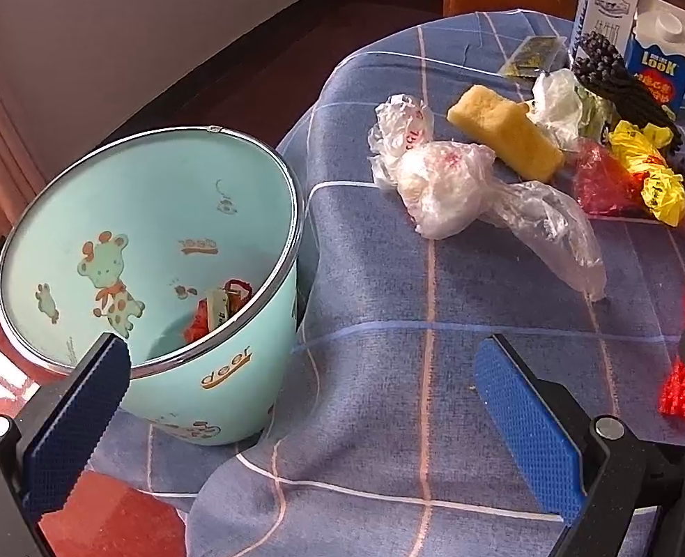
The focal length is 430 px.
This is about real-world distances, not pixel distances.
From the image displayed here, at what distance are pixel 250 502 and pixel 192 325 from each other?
9.54 inches

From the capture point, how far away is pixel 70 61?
0.920 metres

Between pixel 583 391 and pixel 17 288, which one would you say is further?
pixel 17 288

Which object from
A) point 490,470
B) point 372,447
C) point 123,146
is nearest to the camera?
point 490,470

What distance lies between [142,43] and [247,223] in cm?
119.3

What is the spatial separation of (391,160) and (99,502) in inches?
32.14

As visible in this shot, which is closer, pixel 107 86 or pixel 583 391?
pixel 583 391

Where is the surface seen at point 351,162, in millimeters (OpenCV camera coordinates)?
(6, -73, 266)

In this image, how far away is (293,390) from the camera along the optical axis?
0.886 feet

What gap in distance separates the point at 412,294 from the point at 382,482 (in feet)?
0.305

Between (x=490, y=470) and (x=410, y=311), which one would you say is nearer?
(x=490, y=470)

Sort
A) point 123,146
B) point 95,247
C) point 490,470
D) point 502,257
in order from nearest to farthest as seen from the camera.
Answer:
point 490,470 < point 502,257 < point 123,146 < point 95,247

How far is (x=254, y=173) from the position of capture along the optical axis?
319mm

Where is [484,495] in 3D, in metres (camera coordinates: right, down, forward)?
(0.063, 0.096, 0.164)

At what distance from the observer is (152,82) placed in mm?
1262

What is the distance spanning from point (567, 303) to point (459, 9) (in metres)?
1.077

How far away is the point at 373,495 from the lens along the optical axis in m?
0.197

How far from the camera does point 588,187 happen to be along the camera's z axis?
237 mm

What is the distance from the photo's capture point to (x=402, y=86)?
0.326m

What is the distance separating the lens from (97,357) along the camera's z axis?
0.284ft

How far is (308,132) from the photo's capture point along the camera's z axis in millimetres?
306

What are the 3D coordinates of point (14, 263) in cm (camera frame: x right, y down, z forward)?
(-23.2, -0.3, 24.3)

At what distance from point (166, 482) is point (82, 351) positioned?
0.154 m
